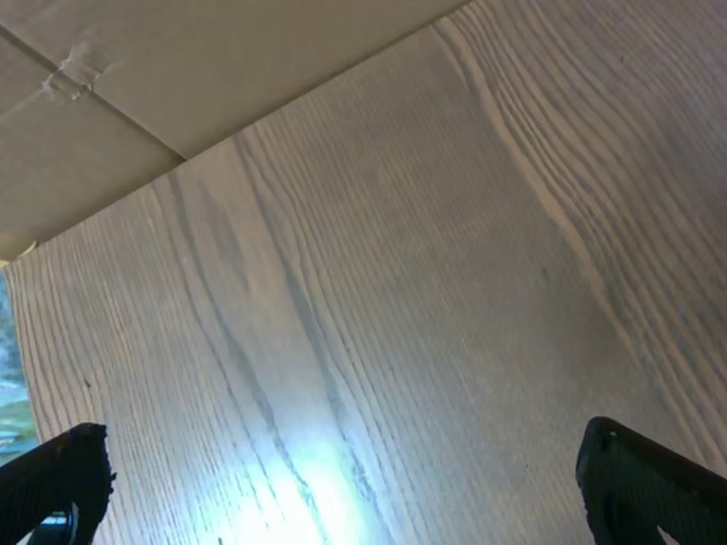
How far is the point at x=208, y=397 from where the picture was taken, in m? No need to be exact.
Roughly 0.37 m from the viewpoint.
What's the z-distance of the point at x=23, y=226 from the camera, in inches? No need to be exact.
16 in from the camera.
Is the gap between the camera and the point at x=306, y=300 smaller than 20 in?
Yes
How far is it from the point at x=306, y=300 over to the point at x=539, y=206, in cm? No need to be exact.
18 cm or so.
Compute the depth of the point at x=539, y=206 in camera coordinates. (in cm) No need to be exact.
Roughly 35 cm from the viewpoint.
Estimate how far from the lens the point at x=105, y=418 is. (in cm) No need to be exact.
It's 38 cm away.
